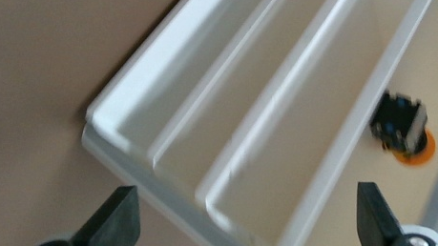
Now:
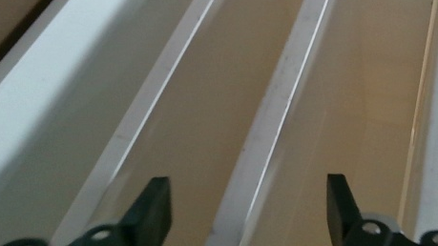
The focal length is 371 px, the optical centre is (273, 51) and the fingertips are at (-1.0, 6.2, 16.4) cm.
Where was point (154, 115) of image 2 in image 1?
[217, 84]
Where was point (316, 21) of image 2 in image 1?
[310, 41]
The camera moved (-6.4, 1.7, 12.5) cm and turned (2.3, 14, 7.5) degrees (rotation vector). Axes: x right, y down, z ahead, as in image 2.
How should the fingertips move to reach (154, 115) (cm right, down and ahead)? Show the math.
In image 1: (217, 84)
Lens distortion: small
Without the rotation = (217, 84) rotated by (-2.3, -14, -7.5) degrees = (125, 116)
Parallax in x = 125 - 154 = -29 px
Pixels from centre = 125 - 273 = -148 px
Depth = (focal length * move right - pixels from centre * move ahead) / parallax = (371 * (-6.4) - (-148) * 12.5) / (-29) = (-2374.4 - (-1850)) / (-29) = -524.4 / (-29) = 18.1 cm
Right of the camera = (x - centre x) * depth / focal length = (154 - 273) * 18.1 / 371 = -5.8 cm
Down from the camera = (y - centre y) * depth / focal length = (115 - 51) * 18.1 / 371 = 3.1 cm
Offset = (right, down, depth) - fingertips = (-5.8, 3.1, 18.1) - (-1.0, 6.2, 16.4) = (-4.8, -3.1, 1.7) cm
Between the fingers? no
